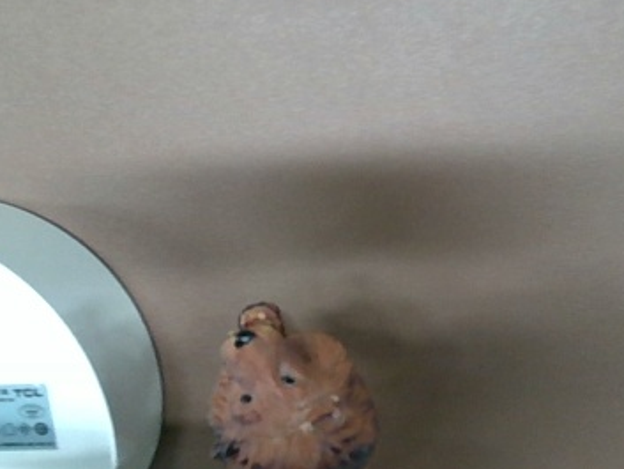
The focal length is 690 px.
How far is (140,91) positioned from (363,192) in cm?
6.6

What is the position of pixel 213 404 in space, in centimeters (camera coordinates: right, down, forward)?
(-2.0, 3.5, 14.1)

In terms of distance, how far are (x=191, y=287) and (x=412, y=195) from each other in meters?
0.069

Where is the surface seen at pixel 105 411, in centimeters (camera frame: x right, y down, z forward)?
(-5.5, 4.7, 18.1)

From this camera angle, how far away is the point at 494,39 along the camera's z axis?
178mm

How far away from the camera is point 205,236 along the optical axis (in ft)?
0.643

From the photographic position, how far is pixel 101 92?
19.1 centimetres

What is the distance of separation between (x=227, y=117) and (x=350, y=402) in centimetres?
8.9

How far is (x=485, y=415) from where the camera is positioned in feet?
0.649

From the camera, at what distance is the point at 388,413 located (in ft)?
0.659

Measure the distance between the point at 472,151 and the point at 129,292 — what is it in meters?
0.106

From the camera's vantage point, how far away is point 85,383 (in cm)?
18.0

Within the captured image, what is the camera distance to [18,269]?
17.2 cm

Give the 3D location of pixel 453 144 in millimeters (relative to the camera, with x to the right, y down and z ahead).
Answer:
(38, -24, 184)

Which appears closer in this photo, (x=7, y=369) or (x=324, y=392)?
(x=324, y=392)

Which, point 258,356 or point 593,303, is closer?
point 258,356

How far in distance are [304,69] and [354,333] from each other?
74 millimetres

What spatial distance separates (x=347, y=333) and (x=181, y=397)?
5.5 cm

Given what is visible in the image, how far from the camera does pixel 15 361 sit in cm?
18.0

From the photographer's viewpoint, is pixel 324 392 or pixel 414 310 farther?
pixel 414 310

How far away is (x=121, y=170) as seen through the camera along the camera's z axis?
195mm
